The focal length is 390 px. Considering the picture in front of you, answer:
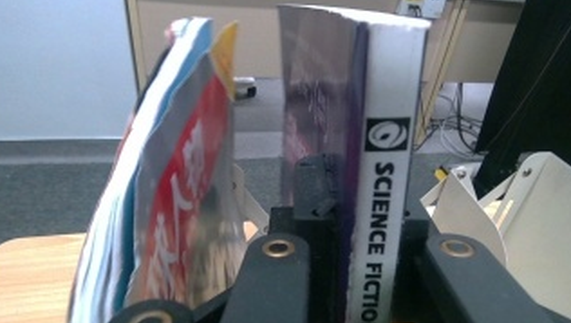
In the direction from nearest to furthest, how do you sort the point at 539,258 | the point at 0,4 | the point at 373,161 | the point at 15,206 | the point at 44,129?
1. the point at 373,161
2. the point at 539,258
3. the point at 0,4
4. the point at 15,206
5. the point at 44,129

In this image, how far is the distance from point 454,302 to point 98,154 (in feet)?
5.630

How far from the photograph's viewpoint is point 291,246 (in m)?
0.074

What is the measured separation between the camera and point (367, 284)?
2.75 inches

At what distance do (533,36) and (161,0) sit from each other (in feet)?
4.133

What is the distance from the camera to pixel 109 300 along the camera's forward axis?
81 millimetres

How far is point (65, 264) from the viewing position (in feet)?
1.322

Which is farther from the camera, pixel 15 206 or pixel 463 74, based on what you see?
pixel 463 74

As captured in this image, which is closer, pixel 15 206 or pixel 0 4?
pixel 0 4

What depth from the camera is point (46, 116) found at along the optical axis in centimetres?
148.1

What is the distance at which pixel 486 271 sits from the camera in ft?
0.212

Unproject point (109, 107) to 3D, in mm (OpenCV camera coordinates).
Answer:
(-657, -203, 1493)

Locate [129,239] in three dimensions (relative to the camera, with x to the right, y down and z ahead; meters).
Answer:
(-0.036, 0.018, 0.092)

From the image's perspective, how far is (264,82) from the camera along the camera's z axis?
2.271 metres

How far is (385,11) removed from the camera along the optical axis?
4.783 feet

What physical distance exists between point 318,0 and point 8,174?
129.9cm

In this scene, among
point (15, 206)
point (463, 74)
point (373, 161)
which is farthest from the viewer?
point (463, 74)

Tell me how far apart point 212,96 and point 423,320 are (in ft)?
0.439

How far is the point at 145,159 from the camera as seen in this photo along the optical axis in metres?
0.108

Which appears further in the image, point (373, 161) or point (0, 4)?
point (0, 4)

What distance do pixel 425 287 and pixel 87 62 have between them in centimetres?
153.1

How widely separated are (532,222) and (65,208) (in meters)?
1.406

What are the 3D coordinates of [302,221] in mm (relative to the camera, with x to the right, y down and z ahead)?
(4, 12, 79)
